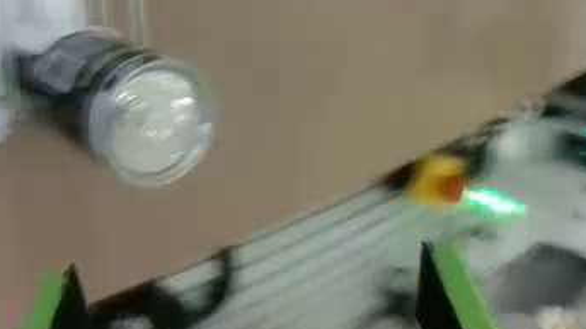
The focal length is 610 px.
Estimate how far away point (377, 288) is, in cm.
88.4
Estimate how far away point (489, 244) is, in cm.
96.8
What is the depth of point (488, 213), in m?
0.936
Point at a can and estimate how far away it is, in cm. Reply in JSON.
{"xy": [135, 106], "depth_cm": 24.8}
